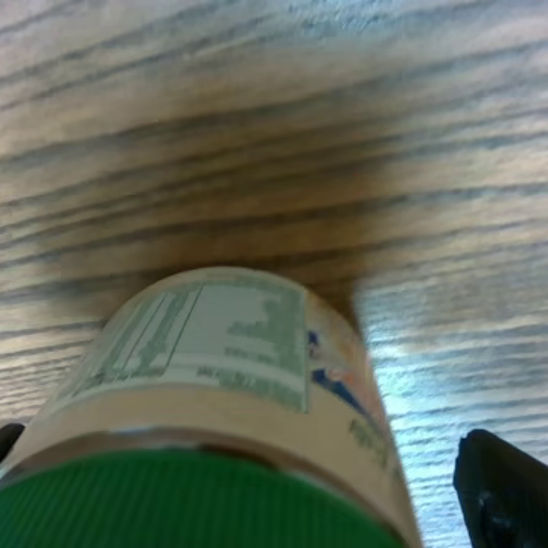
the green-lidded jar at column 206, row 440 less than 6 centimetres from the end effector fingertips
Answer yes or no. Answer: yes
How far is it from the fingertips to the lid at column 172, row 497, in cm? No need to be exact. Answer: Looks like 4 centimetres.
